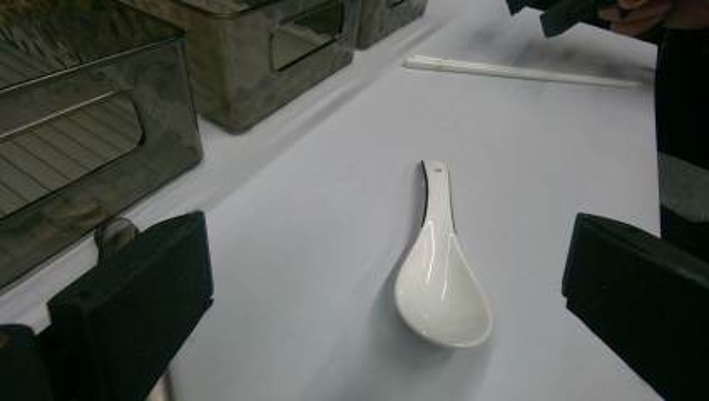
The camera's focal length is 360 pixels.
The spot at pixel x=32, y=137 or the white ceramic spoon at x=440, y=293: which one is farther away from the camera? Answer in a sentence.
Checking the spot at pixel x=32, y=137 against the white ceramic spoon at x=440, y=293, the farther from the camera turns out to be the spot at pixel x=32, y=137.
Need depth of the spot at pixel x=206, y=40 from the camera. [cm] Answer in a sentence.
Looking through the camera, the spot at pixel x=206, y=40 is about 19.9 centimeters away.
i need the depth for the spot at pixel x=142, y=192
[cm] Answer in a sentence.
The distance from the camera to the spot at pixel x=142, y=192 is 19.1 centimeters.
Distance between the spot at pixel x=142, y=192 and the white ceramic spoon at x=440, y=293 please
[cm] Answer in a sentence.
In the real scene, the spot at pixel x=142, y=192 and the white ceramic spoon at x=440, y=293 are separated by 16.2 centimeters, point to point.
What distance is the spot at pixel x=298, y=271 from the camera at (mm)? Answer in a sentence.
Along the camera's viewing axis, the spot at pixel x=298, y=271 is 180 millimeters out.
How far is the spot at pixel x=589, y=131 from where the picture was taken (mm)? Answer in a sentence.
The range from the camera to the spot at pixel x=589, y=131 is 307 millimeters.
